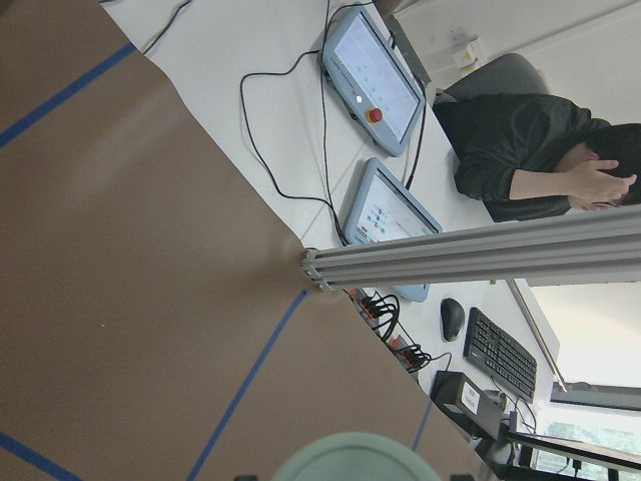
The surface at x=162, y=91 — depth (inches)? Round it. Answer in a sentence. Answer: The image puts the surface at x=162, y=91 at a depth of 23 inches.
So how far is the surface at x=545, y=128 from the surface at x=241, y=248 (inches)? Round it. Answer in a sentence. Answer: The segment joining the surface at x=545, y=128 and the surface at x=241, y=248 has a length of 38 inches.
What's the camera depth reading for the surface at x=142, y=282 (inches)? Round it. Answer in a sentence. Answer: Measured from the camera, the surface at x=142, y=282 is 21 inches away.
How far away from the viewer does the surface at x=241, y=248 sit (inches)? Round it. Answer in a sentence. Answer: The depth at the surface at x=241, y=248 is 25 inches.
